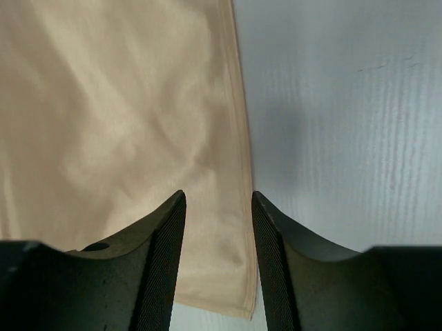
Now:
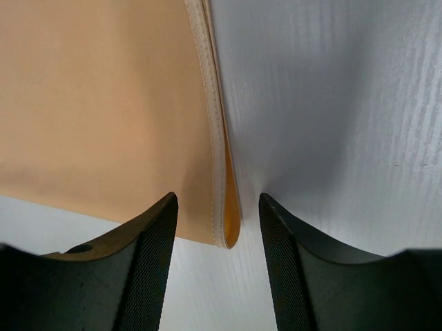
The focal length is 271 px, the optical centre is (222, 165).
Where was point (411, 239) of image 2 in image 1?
[381, 141]
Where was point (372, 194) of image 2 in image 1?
[346, 100]
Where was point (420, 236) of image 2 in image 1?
[388, 136]
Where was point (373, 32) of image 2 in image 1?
out of view
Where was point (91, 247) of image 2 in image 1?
on the gripper
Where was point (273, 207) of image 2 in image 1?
on the gripper
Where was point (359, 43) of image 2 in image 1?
out of view
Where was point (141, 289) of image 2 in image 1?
on the gripper
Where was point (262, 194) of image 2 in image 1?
on the gripper
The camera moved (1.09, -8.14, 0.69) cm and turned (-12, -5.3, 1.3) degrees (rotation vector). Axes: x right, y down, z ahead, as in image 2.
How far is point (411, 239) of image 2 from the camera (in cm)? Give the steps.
Same point in image 1: (381, 141)
Lens distortion: small
Corrected for the turn = (381, 141) rotated by (12, 5.3, -1.3) degrees = (424, 74)
Parallax in y = 74 - 239 = -165 px
Pixels from centre = 74 - 165 = -91 px
Depth = (focal length * move down - pixels from centre * move ahead) / parallax = (271 * (-8.14) - (-91) * 0.69) / (-165) = (-2205.94 - (-62.79)) / (-165) = -2143.15 / (-165) = 13.0 cm
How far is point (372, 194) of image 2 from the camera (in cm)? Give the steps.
Same point in image 1: (346, 100)
Lens distortion: small
Corrected for the turn = (346, 100) rotated by (12, 5.3, -1.3) degrees = (387, 27)
Parallax in y = 27 - 194 = -167 px
Pixels from centre = 27 - 165 = -138 px
Depth = (focal length * move down - pixels from centre * move ahead) / parallax = (271 * (-8.14) - (-138) * 0.69) / (-167) = (-2205.94 - (-95.22)) / (-167) = -2110.72 / (-167) = 12.6 cm
